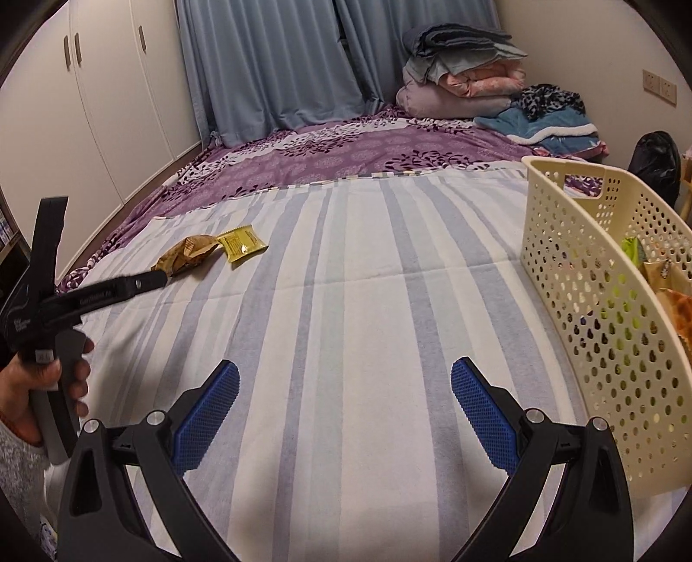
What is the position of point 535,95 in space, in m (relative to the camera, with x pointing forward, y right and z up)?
(0.699, 0.822, 0.819)

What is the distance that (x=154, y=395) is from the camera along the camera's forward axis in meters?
0.192

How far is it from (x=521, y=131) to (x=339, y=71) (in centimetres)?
93.0

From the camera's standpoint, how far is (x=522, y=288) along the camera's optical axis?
20.4 cm

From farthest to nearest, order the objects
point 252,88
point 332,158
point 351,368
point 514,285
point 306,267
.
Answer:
point 252,88, point 332,158, point 306,267, point 514,285, point 351,368

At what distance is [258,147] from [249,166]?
0.928 feet

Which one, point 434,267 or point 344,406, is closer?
point 344,406

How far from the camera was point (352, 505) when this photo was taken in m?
0.116

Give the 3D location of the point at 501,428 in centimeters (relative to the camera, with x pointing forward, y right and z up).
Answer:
(6.4, 4.9, -4.5)

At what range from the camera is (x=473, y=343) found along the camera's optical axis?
181 mm

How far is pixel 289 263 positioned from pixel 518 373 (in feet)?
0.819

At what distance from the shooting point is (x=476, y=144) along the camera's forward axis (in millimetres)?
751

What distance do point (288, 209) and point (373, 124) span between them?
93.5 cm

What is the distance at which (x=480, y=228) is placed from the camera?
28.0 cm

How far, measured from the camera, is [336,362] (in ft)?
0.639

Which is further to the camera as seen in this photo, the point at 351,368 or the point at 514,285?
the point at 514,285

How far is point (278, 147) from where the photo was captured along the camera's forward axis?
1.031m
